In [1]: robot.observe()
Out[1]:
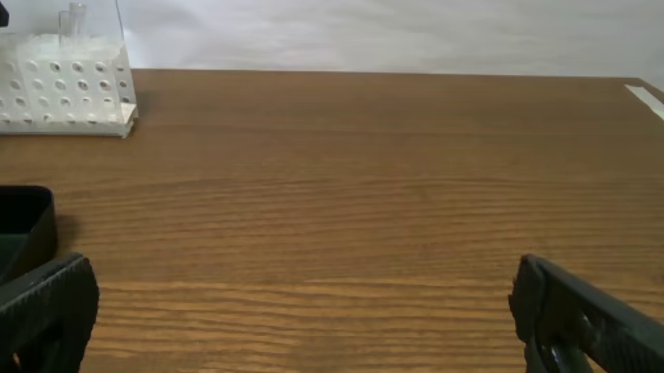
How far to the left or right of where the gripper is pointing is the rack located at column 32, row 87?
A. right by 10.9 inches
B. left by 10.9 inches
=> B. left by 10.9 inches
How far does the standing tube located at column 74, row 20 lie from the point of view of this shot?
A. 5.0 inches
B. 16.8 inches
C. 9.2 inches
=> B. 16.8 inches
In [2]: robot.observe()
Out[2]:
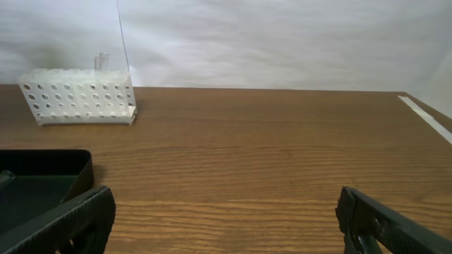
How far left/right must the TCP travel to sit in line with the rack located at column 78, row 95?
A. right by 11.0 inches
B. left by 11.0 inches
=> B. left by 11.0 inches
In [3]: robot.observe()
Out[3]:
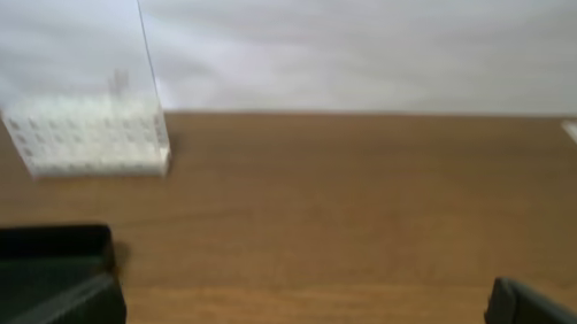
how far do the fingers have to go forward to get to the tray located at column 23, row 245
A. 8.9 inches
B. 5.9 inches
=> A. 8.9 inches
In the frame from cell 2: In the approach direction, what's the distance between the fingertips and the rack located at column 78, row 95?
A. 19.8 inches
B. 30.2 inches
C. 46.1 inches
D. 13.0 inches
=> D. 13.0 inches
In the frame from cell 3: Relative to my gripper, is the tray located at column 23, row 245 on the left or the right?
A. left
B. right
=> A. left
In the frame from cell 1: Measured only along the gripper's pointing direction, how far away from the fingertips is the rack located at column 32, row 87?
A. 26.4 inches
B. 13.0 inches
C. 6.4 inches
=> B. 13.0 inches
